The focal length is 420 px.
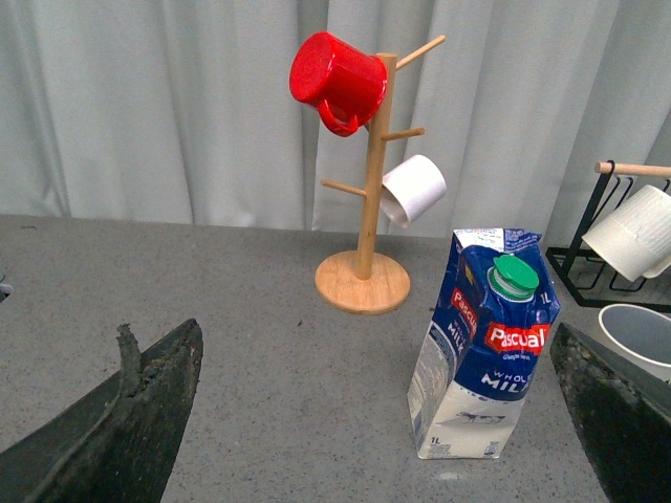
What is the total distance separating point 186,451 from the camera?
36.5cm

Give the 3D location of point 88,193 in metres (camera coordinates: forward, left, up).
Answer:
(0.664, 0.393, 0.104)

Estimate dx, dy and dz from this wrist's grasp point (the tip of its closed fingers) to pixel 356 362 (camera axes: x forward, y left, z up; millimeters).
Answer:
(363, -15, -97)

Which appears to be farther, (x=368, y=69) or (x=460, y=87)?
(x=460, y=87)

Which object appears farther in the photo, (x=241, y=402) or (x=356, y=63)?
(x=241, y=402)

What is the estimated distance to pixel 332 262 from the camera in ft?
1.973

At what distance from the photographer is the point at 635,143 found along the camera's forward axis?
2.038 feet

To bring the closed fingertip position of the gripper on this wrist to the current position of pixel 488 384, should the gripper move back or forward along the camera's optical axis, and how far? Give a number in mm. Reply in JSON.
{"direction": "forward", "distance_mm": 190}

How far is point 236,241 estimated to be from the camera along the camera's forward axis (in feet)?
2.147

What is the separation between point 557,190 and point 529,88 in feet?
0.588

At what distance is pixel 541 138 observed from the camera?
1.997ft

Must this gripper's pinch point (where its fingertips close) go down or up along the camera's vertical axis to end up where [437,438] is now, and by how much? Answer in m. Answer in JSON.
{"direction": "down", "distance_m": 0.134}

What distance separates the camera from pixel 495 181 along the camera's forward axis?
0.653 m

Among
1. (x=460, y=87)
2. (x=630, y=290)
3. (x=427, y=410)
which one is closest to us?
(x=427, y=410)

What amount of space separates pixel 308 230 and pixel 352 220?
0.246 ft

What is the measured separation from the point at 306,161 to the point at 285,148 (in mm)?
41

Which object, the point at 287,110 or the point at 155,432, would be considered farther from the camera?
the point at 287,110

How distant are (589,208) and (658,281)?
0.643 feet

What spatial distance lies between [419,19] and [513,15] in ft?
0.386

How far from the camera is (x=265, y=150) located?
62.2cm

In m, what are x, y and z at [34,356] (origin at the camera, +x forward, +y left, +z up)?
(0.441, 0.319, -0.105)

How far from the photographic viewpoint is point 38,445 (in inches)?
2.39

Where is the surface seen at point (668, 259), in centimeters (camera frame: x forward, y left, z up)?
(53.0, -42.6, -0.1)

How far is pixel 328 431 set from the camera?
1.281 ft

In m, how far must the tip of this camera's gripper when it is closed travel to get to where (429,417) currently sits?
0.287

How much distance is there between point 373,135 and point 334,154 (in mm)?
156

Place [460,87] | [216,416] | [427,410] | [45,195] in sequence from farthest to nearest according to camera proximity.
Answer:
[45,195]
[460,87]
[216,416]
[427,410]
